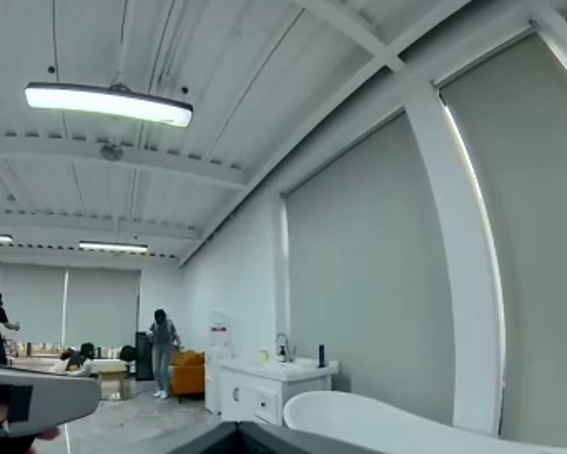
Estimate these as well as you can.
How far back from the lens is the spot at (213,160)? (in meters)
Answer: 2.819 m
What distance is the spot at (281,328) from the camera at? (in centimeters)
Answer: 235.4 cm
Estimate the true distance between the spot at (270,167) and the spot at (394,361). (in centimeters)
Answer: 214.0 cm
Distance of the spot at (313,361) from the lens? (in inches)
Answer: 73.0 in
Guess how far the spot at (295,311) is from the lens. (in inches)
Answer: 94.1 in
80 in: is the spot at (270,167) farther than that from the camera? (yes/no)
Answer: yes
